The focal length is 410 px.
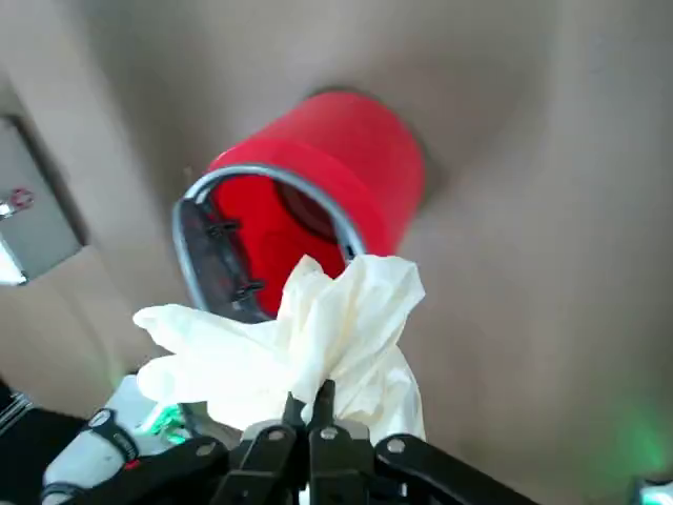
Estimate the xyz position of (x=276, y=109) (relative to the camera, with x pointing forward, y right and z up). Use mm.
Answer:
(481, -73, 171)

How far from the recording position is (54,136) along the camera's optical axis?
2.064 feet

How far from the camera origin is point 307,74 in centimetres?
44.7

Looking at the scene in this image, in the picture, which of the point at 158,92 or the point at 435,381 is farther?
the point at 435,381

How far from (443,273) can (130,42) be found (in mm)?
486

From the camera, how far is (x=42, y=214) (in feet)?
2.23

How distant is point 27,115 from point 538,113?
2.355 feet

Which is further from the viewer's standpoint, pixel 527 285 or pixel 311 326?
pixel 527 285

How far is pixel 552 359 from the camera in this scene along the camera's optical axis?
1.765ft

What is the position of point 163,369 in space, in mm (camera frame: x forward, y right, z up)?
(167, -72, -48)

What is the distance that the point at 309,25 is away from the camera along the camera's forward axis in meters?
0.42

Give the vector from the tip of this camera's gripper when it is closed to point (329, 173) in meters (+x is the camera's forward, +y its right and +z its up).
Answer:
(0.136, 0.003, 0.113)

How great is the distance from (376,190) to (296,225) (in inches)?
7.54

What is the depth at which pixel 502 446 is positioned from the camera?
2.173 feet

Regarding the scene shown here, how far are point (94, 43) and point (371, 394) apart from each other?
1.917 ft

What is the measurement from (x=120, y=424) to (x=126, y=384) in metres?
0.10

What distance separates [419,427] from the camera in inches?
6.68

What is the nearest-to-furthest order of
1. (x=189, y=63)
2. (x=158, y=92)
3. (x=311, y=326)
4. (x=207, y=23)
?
1. (x=311, y=326)
2. (x=207, y=23)
3. (x=189, y=63)
4. (x=158, y=92)

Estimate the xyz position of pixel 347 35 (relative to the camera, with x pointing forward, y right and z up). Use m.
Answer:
(0.412, 0.010, 0.223)

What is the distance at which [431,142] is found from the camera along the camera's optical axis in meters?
0.44

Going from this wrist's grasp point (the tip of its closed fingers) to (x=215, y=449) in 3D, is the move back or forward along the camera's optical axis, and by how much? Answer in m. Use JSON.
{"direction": "back", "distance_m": 0.053}

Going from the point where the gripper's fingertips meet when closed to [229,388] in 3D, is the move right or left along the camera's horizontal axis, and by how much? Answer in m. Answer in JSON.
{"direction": "left", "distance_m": 0.034}

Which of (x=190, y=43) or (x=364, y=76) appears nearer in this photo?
(x=364, y=76)

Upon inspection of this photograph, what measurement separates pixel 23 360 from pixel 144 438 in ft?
1.98

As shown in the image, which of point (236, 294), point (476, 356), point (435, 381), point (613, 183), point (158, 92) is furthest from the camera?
point (435, 381)

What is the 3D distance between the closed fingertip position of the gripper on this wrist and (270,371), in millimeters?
20

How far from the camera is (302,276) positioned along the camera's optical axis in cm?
18.0
